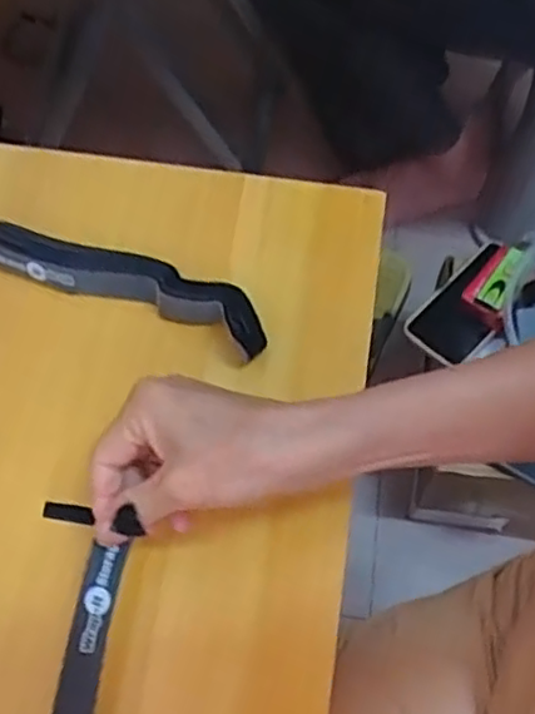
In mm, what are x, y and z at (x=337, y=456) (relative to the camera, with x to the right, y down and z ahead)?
(31, 45, 337)

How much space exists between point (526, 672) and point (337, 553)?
0.387 feet

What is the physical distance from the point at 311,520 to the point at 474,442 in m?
0.095

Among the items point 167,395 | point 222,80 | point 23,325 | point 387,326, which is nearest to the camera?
point 167,395

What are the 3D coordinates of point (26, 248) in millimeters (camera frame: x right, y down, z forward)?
(-146, -64, 476)

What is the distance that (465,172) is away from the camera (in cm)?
113.6

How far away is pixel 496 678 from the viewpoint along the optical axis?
0.421 metres

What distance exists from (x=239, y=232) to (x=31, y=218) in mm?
139

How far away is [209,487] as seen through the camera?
13.14 inches

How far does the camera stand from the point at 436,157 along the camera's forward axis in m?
1.115

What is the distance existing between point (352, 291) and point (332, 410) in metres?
0.182

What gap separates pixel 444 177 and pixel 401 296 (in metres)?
0.196

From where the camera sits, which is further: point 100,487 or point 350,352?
point 350,352

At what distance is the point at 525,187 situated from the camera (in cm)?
115.0

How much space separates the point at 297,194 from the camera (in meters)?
0.527

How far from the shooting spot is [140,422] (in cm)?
35.1

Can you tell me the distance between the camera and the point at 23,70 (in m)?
1.416

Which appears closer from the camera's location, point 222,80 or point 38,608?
point 38,608

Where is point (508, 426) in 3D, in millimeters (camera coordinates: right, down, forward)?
(114, 34, 359)

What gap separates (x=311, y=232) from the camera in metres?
0.523

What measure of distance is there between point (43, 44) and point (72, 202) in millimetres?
999

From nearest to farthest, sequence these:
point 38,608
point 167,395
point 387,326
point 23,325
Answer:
1. point 167,395
2. point 38,608
3. point 23,325
4. point 387,326

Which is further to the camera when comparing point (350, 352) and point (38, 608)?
point (350, 352)
